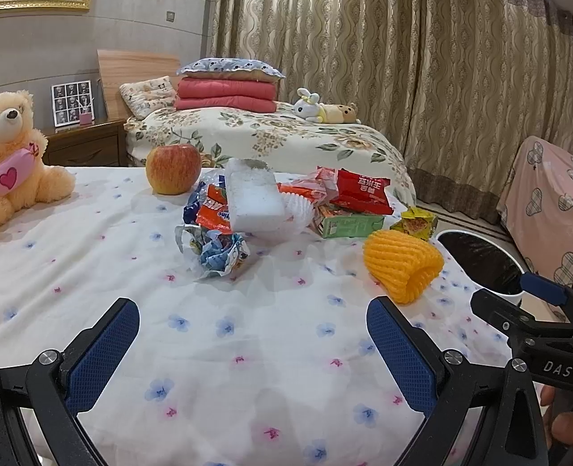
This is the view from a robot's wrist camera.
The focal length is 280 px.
Q1. Which one's further back, the black liner seen at column 479, row 264 or the red snack bag seen at column 361, row 191?
A1. The black liner.

Q2. Let me know the depth of the nightstand seen at column 86, row 144.
A2. 1.000 meters.

Q3. How far is the black liner seen at column 479, row 264 located from the white foam block seen at column 253, row 193?
A3. 0.482 meters.

Q4. I'm trying to tell which is farther from the camera, the point at column 348, row 434 or the apple seen at column 172, row 168.
A4. The apple seen at column 172, row 168.

Q5. When you look at this picture and think about how far things are from the camera, which would you say is nearer, the flowered cloth seen at column 220, row 355 or the crumpled blue wrapper seen at column 218, row 250?
A5. The flowered cloth.

Q6. Compute the norm of the vector from the apple seen at column 172, row 168 to the bed seen at column 265, row 136.
A6. 0.776 meters.

